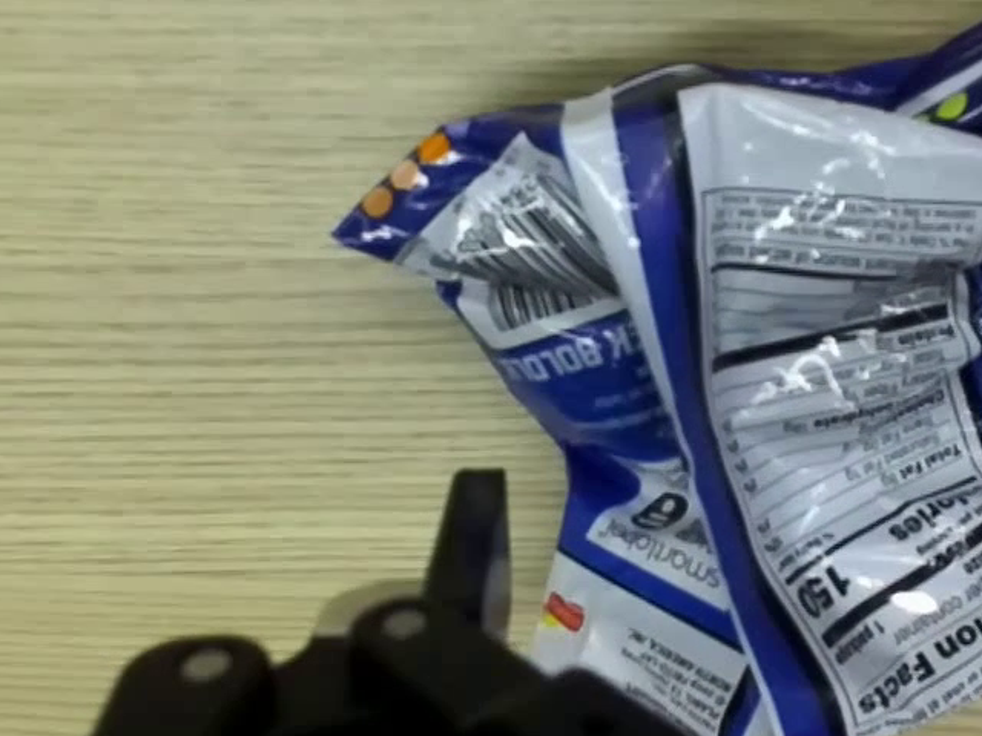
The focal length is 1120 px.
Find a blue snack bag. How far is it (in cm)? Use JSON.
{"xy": [817, 207], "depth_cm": 17.0}
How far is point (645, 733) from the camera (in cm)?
8.8
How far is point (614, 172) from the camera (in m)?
0.165
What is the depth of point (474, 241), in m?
0.180
